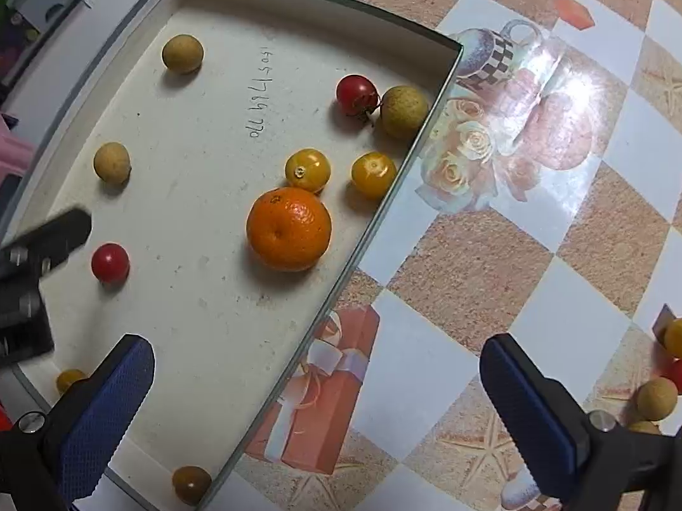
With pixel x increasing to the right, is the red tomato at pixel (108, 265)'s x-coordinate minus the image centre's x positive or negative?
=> Negative
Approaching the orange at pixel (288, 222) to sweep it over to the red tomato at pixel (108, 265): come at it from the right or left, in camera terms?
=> Right
